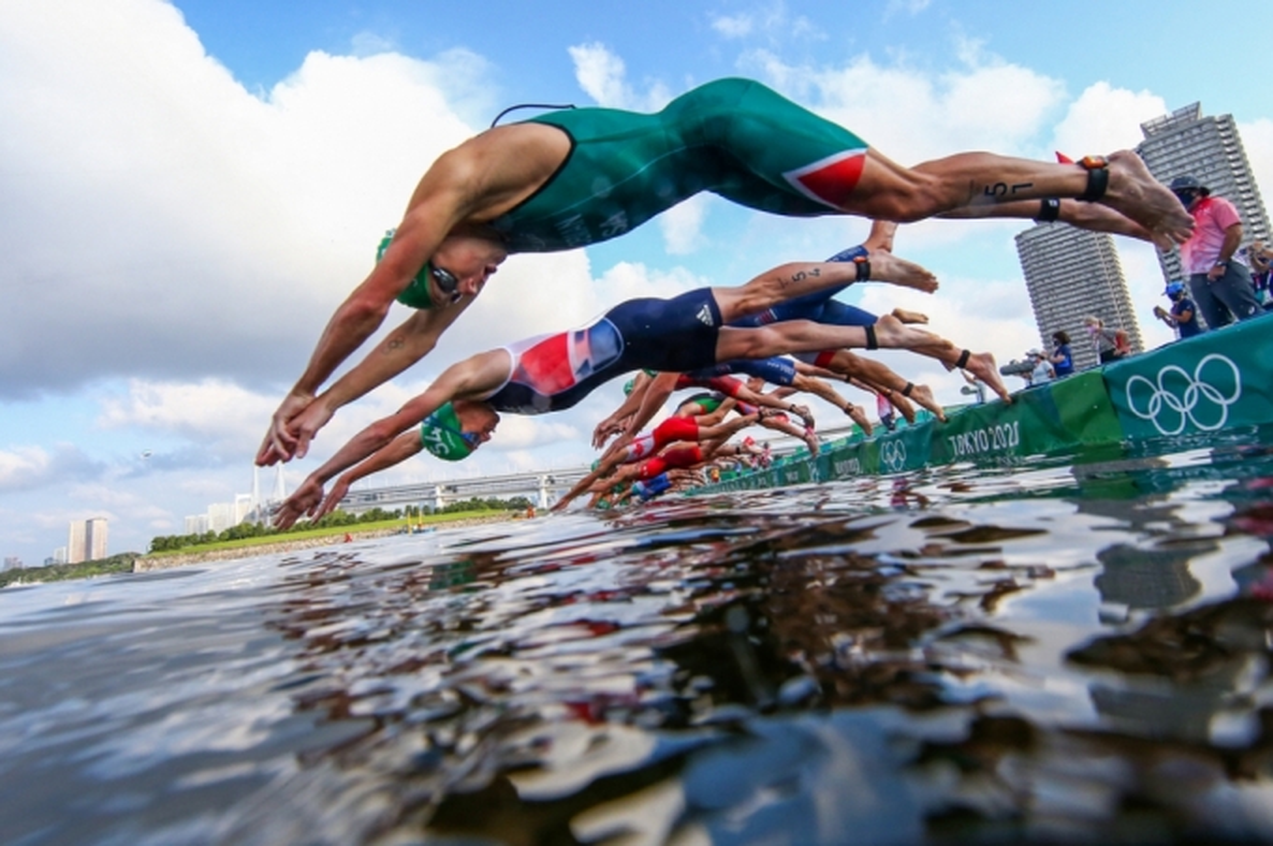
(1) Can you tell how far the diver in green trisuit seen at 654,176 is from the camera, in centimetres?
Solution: 177.5 centimetres
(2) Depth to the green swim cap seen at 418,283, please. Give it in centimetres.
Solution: 198.2 centimetres
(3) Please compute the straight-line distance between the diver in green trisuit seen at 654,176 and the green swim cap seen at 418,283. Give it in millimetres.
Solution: 640 millimetres
